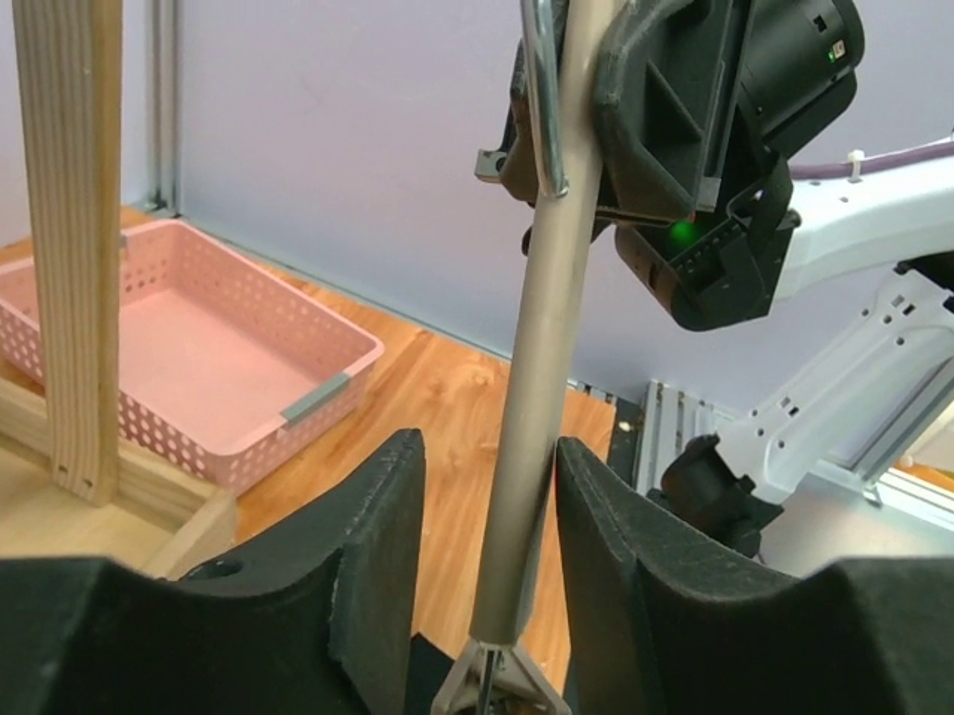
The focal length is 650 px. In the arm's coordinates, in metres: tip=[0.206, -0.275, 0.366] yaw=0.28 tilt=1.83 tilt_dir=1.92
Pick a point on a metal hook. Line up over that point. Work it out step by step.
Metal hook: pixel (546, 142)
Spot straight below the gripper: (486, 444)
Offset right in the picture ~ -0.005 m (measured parallel to the ground, though from here the point appears right of the landing spot)
Offset up in the picture ~ 0.020 m
Picture right, in the arm's axes = (cos(yaw), sin(yaw)) = (cos(0.28), sin(0.28)) = (0.961, 0.276)
Picture up, in the arm's axes = (-sin(yaw), cos(yaw)) = (-0.276, 0.961)
Move = offset right * picture right + offset up * picture up = -0.005 * (0.961, 0.276) + 0.020 * (-0.276, 0.961) = (-0.010, 0.018) m
Goal = tip + move = (0.206, -0.275) + (-0.010, 0.018) = (0.196, -0.257) m
Distance to move = sqrt((-0.010)**2 + 0.018**2) = 0.021 m
Already lined up (within 0.02 m)? 0.021 >= 0.02, so no
